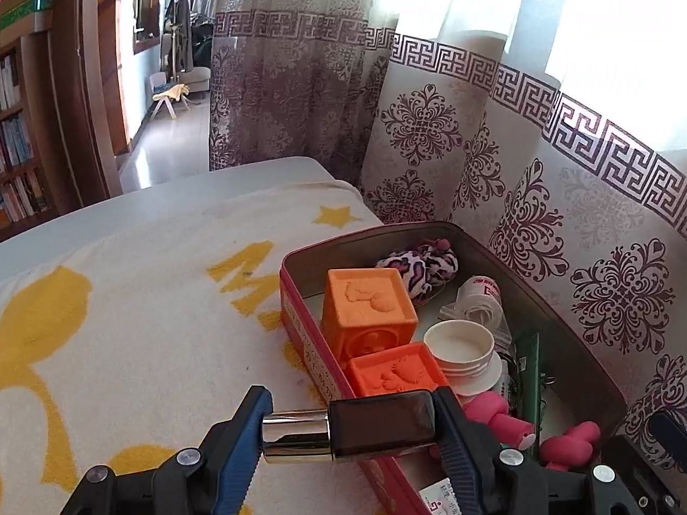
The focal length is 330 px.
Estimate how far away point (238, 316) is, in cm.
27.1
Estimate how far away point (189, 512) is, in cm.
5.2
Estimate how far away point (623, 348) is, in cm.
26.9
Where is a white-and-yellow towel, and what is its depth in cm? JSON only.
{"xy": [130, 315], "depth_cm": 25.6}
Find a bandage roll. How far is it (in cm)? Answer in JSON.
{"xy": [477, 299], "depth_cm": 23.5}
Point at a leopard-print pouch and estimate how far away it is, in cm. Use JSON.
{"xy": [424, 267], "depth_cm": 27.7}
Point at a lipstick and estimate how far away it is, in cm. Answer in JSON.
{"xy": [378, 425], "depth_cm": 9.7}
